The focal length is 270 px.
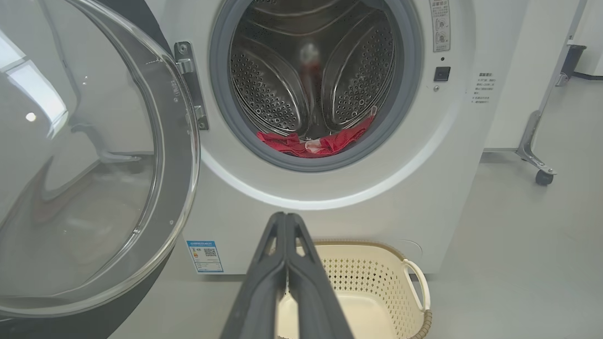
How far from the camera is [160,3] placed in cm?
36.7

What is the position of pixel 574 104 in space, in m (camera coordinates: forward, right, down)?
(1.836, 1.788, -0.427)

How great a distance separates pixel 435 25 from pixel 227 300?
2.064 ft

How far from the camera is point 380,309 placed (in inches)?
21.76

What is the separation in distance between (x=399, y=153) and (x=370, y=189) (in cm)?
8.4

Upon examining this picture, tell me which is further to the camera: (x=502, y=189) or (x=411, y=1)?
(x=502, y=189)

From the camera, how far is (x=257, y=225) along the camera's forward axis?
0.542 meters

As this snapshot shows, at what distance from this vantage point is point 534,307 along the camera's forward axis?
1.858 ft

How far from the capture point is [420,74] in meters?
0.431

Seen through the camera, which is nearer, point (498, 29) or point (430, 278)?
point (498, 29)

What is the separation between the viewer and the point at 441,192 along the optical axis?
0.511m

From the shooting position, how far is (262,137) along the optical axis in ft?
1.600

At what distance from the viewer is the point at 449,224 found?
0.549 m

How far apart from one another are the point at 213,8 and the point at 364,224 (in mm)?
446

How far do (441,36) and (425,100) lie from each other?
92 mm

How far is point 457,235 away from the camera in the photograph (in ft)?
2.508

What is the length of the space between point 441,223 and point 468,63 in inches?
11.61

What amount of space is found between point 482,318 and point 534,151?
1006 mm

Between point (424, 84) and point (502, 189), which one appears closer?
point (424, 84)

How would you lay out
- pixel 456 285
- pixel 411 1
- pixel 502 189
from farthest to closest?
pixel 502 189, pixel 456 285, pixel 411 1

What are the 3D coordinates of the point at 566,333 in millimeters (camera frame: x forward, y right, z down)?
(512, 522, 322)

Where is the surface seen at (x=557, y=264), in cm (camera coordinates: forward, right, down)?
(67.0, 63.8, 23.4)

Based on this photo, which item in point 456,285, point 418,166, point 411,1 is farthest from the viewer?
point 456,285
